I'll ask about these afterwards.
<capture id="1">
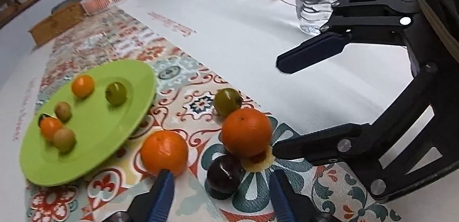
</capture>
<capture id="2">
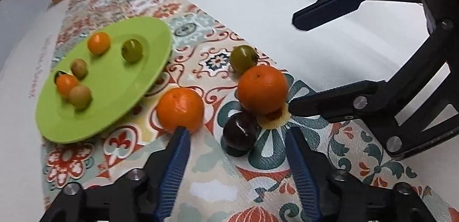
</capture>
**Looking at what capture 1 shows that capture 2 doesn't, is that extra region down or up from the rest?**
Up

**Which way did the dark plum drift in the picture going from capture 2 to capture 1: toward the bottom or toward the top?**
Toward the bottom

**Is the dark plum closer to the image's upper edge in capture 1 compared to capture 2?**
No

